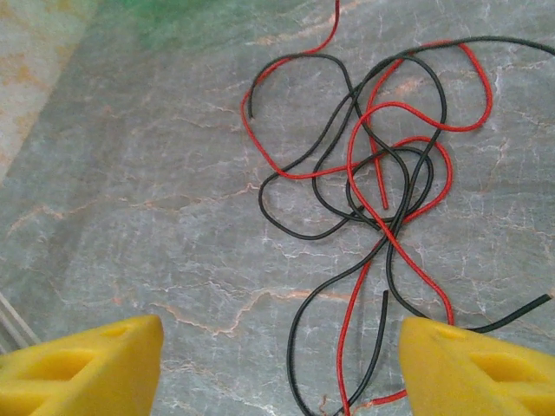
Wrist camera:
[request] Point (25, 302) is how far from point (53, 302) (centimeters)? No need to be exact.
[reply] 5 cm
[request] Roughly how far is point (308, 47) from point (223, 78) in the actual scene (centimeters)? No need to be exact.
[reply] 10 cm
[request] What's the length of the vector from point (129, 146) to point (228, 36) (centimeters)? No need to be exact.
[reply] 17 cm
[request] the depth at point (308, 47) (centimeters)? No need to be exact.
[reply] 32 cm
